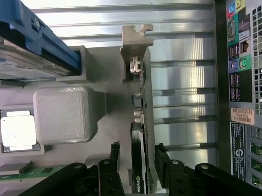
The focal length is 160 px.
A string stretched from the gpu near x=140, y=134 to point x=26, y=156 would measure 0.170 meters.
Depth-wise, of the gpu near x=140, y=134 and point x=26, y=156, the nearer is the gpu near x=140, y=134.
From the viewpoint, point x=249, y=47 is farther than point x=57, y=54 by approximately 0.050 meters.
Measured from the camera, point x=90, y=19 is 0.221 meters away.
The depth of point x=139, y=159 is 0.145 meters.
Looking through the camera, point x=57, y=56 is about 0.126 meters away.
